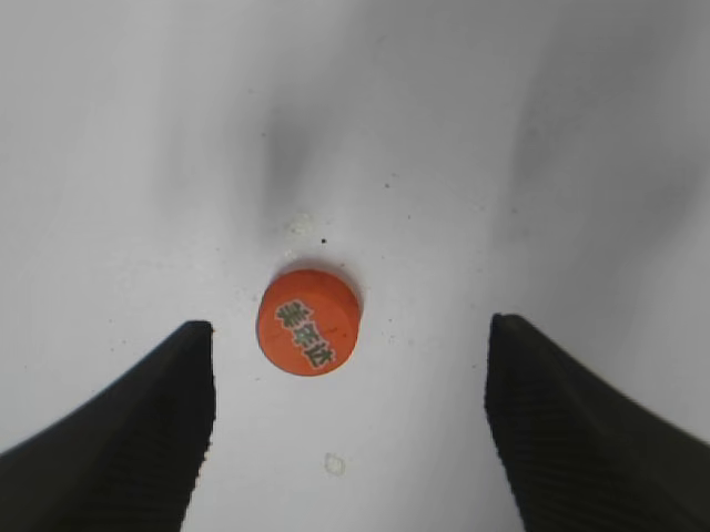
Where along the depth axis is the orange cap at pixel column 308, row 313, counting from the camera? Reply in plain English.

That's 14.1 centimetres.

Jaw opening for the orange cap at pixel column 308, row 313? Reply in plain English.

Just about 2.6 centimetres.

